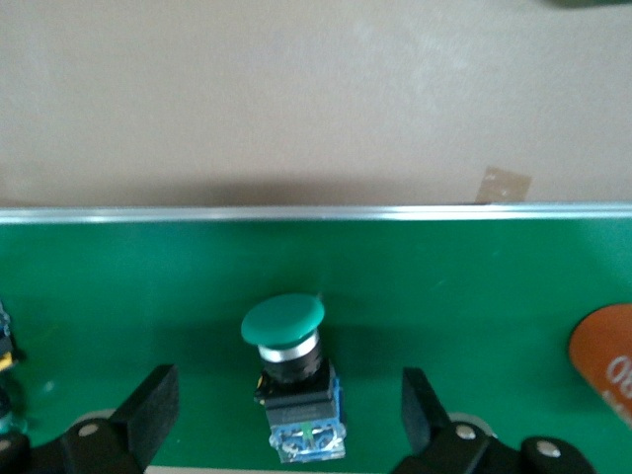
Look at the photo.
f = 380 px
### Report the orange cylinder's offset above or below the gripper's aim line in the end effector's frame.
A correction of 0.8 cm up.

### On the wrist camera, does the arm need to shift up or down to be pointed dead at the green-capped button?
Go up.

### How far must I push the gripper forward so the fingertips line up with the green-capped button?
Approximately 2.1 cm.

